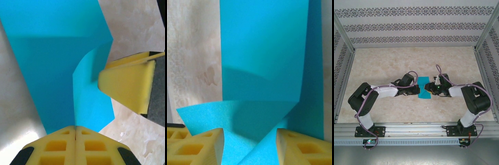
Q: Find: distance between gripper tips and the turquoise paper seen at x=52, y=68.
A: 5.3 centimetres
